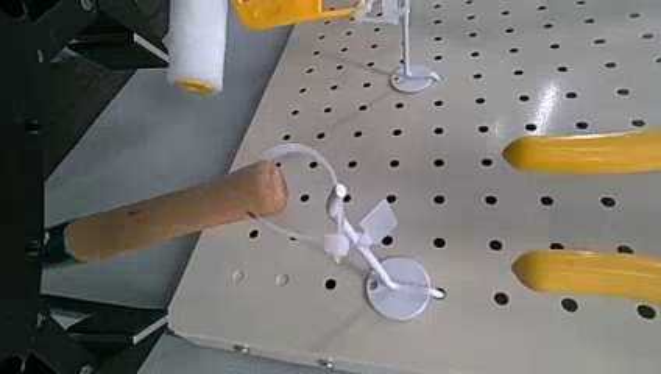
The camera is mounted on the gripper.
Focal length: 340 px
Depth to the spot at pixel (445, 349), please.
roughly 0.156 meters
Depth to the spot at pixel (323, 102), please.
roughly 0.284 meters
Depth to the spot at pixel (546, 175), please.
roughly 0.196 meters
Depth to the spot at pixel (228, 105), please.
roughly 0.366 meters
Depth to the spot at pixel (356, 172), please.
roughly 0.231 meters
Depth to the spot at pixel (86, 183), please.
roughly 0.345 meters
Tell me how far into the scene the spot at pixel (435, 83) sits, measured from the camera.
roughly 0.265 meters
how far away is the spot at pixel (228, 105) from the spot at pixel (323, 102)
roughly 0.134 meters
